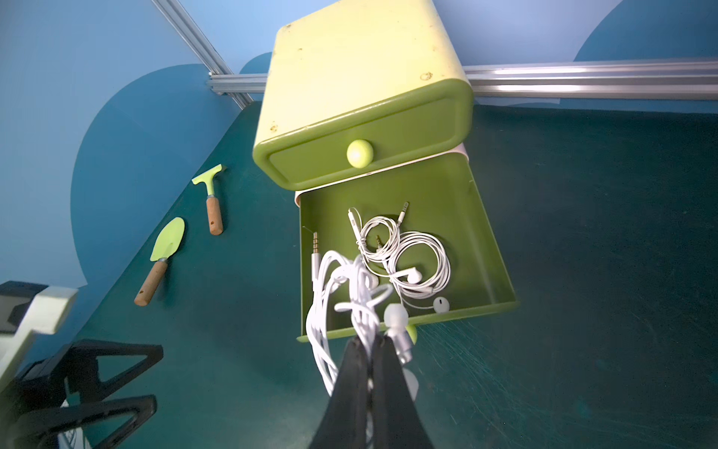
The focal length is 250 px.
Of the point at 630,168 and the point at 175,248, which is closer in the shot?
the point at 630,168

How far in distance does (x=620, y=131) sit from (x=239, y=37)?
2.448 ft

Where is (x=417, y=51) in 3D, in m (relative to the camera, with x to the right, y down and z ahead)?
(0.053, -0.134, 0.223)

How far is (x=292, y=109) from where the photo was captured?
23.8cm

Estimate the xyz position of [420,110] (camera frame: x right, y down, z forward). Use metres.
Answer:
(0.051, -0.079, 0.206)

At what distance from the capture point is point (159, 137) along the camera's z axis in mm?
602

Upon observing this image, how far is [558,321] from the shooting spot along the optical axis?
0.923ft

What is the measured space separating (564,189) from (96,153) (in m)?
0.854

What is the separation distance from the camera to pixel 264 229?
19.24 inches

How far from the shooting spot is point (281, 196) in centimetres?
51.8

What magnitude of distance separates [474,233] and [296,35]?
308 mm

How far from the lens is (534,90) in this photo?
0.375 metres

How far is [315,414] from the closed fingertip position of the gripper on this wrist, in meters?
0.289

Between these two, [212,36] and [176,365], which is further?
[212,36]

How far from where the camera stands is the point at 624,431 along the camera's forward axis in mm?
230

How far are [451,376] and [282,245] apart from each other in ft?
1.046

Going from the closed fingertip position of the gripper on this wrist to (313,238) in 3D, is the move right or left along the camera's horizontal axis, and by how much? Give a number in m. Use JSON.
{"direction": "left", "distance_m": 0.056}

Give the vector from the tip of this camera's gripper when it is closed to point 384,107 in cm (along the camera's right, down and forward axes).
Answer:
(2.1, -13.2, 11.1)

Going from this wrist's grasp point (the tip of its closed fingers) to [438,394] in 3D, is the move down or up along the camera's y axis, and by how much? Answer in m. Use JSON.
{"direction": "down", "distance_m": 0.140}

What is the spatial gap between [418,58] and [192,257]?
1.754ft

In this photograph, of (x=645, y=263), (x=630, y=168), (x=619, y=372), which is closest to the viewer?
(x=619, y=372)

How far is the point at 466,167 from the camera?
0.270 metres

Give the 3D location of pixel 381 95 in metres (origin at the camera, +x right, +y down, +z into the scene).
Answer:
(0.020, -0.092, 0.210)

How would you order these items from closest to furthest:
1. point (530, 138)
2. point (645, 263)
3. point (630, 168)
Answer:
point (645, 263)
point (630, 168)
point (530, 138)

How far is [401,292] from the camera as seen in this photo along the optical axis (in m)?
0.276

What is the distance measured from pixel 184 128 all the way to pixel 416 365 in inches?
28.36

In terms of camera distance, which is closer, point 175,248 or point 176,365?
point 176,365
